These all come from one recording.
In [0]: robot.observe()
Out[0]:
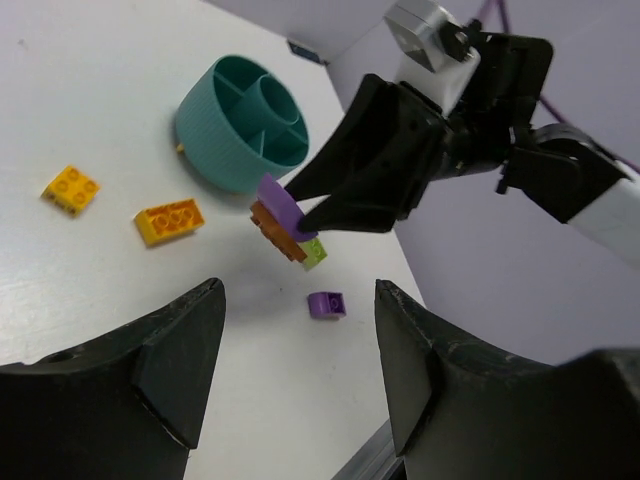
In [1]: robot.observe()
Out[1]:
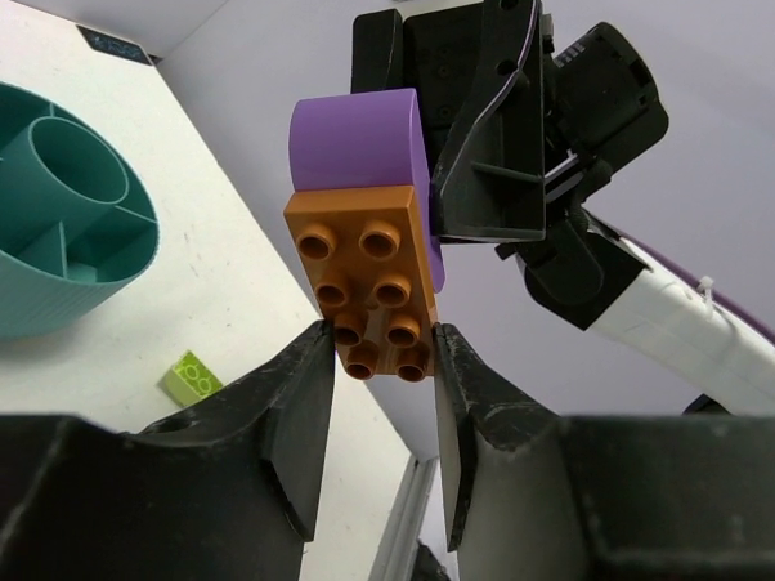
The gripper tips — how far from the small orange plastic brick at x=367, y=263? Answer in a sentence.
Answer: That's about 29 mm.
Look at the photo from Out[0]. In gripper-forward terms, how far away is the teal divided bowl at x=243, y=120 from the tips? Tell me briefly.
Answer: About 305 mm.
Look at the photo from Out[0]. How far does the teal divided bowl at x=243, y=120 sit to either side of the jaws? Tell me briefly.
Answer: Just about 75 mm to the left.
